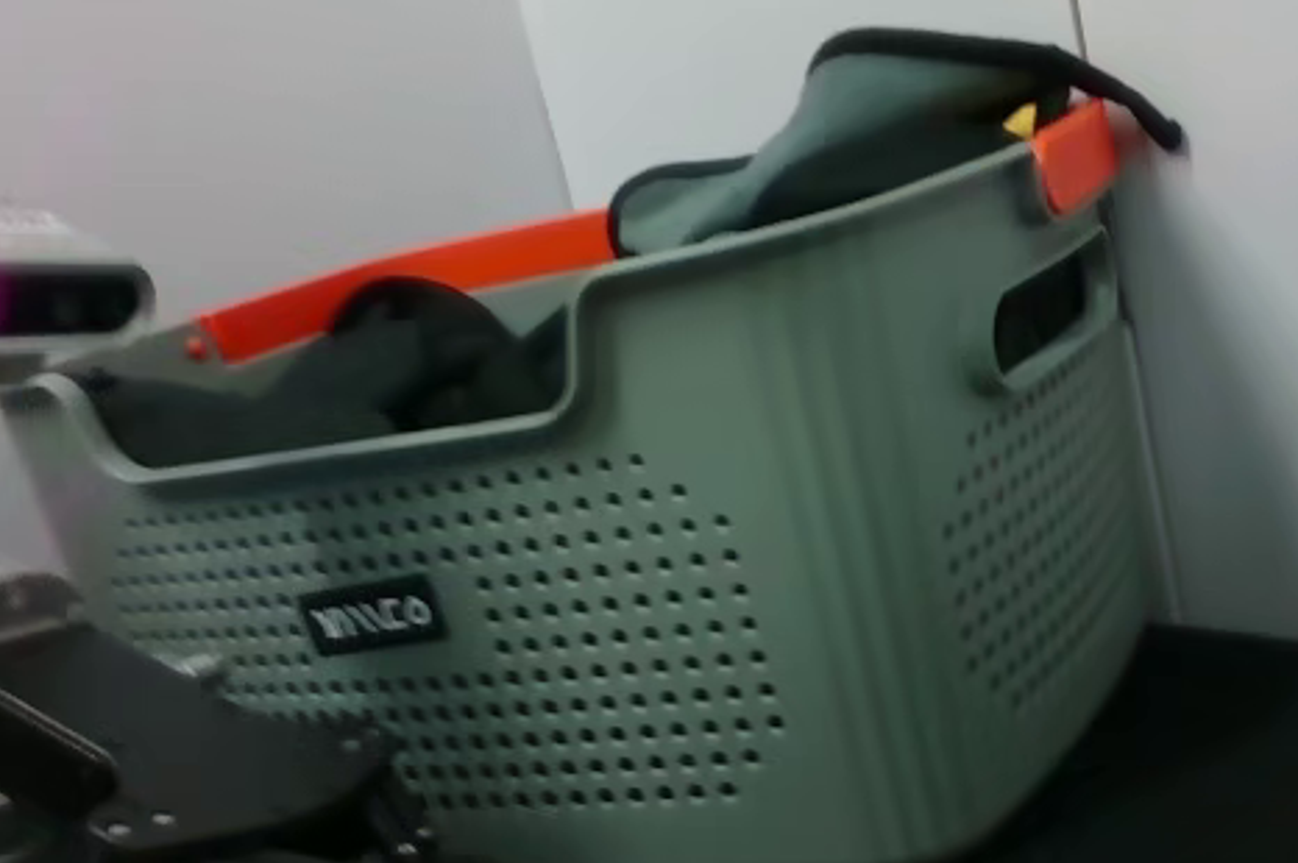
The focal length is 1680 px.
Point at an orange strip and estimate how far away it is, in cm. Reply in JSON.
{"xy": [1079, 154], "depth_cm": 51.3}
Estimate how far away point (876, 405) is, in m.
0.44
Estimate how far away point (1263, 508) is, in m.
0.58
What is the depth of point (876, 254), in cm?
42.7
